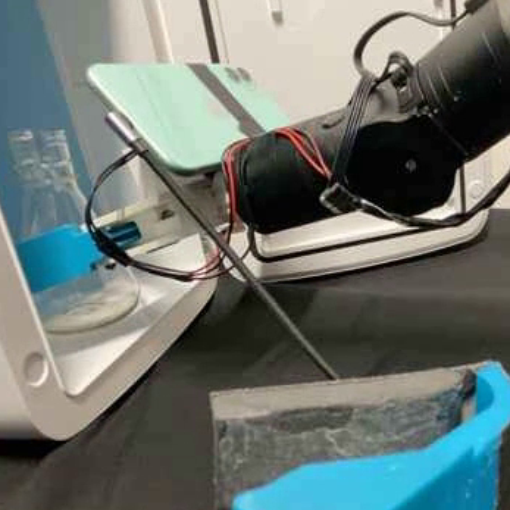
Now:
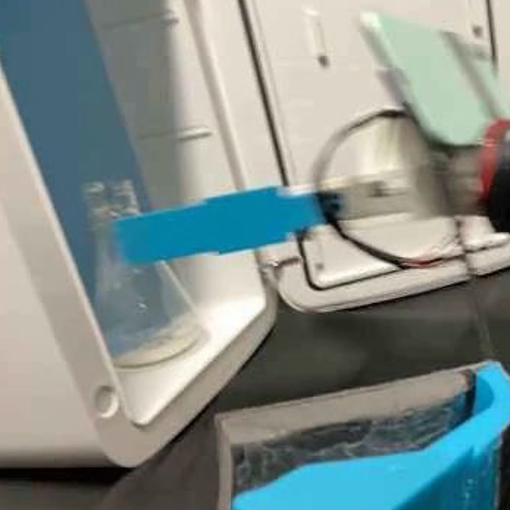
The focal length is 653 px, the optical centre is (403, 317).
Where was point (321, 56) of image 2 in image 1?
[275, 13]
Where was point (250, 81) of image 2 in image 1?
[198, 33]
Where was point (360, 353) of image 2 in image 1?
[308, 327]
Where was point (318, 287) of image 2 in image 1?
[263, 257]
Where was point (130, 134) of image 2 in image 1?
[63, 81]
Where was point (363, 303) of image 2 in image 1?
[310, 275]
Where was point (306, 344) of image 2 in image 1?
[250, 316]
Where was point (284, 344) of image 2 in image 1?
[227, 315]
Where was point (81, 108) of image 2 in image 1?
[10, 48]
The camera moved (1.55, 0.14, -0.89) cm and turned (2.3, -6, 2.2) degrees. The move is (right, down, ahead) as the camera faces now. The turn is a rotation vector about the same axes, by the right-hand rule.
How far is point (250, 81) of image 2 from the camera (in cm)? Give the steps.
Match in image 1: (198, 33)
Lens distortion: too large to triangulate
Depth ≈ 56.9 cm
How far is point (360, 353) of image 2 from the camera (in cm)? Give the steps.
Match in image 1: (308, 327)
Lens distortion: small
Without the rotation = (308, 327) rotated by (-2.3, 6, -2.2) degrees = (378, 355)
Shift in x = 378 - 360 = 18 px
Pixels from centre = 378 - 403 = -25 px
Depth = (focal length × move right - pixels from centre × move ahead) / shift = (653 × 1.55 - (-25) × (-0.89)) / 18 = (1012.15 - 22.25) / 18 = 989.9 / 18 = 55.0 cm
